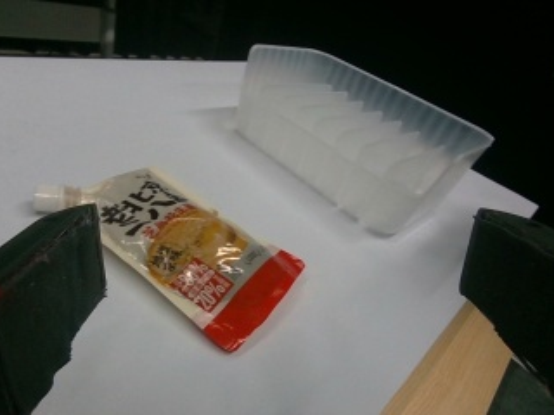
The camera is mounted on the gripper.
How far off is the spot at pixel (x=456, y=161) from whoever took this picture?
A: 0.309 metres B: 0.175 metres
A: 0.309 metres
Depth comparison between the spot at pixel (x=94, y=339) and the spot at pixel (x=457, y=253): which is farther?
A: the spot at pixel (x=457, y=253) B: the spot at pixel (x=94, y=339)
A: the spot at pixel (x=457, y=253)
What distance is the spot at pixel (x=520, y=170) from the camera at?
A: 1.718 metres B: 0.876 metres
B: 0.876 metres
